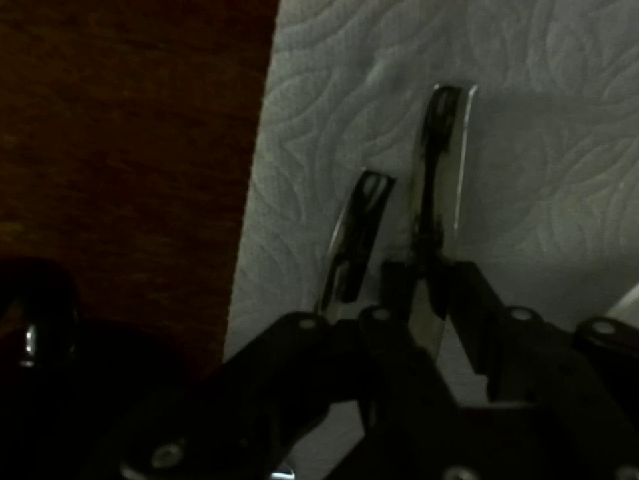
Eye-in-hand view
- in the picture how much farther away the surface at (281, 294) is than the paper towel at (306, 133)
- 2.2 cm.
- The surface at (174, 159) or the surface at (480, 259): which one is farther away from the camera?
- The surface at (480, 259).
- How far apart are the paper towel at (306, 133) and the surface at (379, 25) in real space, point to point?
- 3.4 cm.
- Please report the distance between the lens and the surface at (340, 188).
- 14.6 cm.
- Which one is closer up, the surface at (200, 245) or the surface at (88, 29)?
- The surface at (88, 29).
